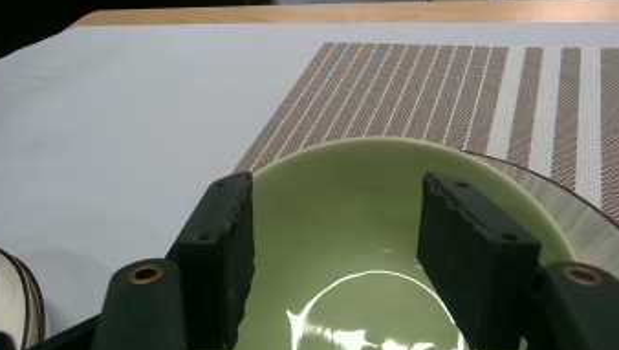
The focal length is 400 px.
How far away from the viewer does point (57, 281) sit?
9.38 inches

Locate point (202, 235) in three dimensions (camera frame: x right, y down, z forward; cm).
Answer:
(-2.0, 1.1, 7.3)

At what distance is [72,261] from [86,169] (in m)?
0.090

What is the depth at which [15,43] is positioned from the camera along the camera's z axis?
44.69 inches

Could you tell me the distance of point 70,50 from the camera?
488 millimetres

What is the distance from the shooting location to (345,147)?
157 mm

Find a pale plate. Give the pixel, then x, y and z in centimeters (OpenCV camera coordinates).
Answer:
[612, 237], at (11.7, 2.4, 15.4)

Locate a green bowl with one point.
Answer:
(356, 228)

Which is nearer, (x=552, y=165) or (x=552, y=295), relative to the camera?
(x=552, y=295)

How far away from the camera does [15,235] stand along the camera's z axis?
275mm

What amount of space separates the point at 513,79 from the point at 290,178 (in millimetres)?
197

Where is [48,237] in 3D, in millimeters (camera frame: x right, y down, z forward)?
(-178, 43, 267)

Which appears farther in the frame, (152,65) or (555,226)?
(152,65)

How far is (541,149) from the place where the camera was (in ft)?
0.749

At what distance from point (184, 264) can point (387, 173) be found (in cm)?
10.4

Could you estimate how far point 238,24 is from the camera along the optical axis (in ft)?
1.413

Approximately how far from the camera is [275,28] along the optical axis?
0.408m

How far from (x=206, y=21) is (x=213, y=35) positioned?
0.241ft

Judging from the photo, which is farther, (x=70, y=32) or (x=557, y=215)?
(x=70, y=32)
